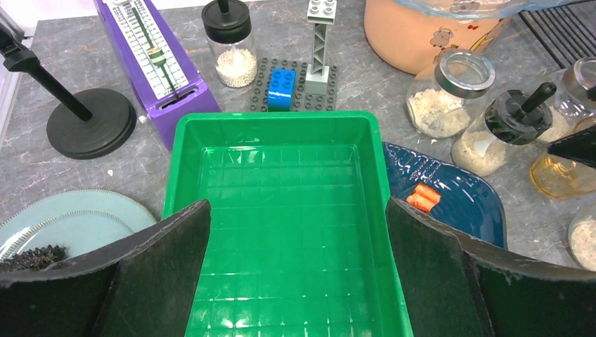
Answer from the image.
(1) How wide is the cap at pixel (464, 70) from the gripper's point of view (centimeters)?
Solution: 6.7 centimeters
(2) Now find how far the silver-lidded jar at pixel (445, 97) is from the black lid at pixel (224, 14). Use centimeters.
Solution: 29.8 centimeters
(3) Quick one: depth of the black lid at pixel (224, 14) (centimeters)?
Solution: 38.4 centimeters
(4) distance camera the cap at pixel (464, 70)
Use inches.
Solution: 14.4 inches
